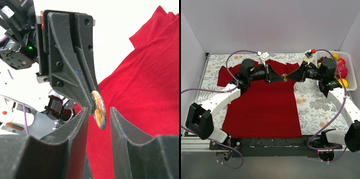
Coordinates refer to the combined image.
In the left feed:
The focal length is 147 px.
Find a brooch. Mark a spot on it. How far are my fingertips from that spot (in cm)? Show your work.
Where the fingertips would meet: pixel (99, 109), depth ≈ 14.9 cm
Brooch: pixel (98, 102), depth ≈ 16.3 cm
Ahead = object depth - fingertip depth = 16.3 - 14.9 = 1.4 cm
Right of the fingertips ≈ -0.1 cm
Down from the fingertips ≈ -0.6 cm
Total distance = √(ahead² + right² + down²) = √(1.4² + (-0.1)² + (-0.6)²) = 1.5 cm
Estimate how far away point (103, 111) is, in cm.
15.4
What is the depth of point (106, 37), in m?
0.813
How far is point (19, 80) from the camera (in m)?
0.499
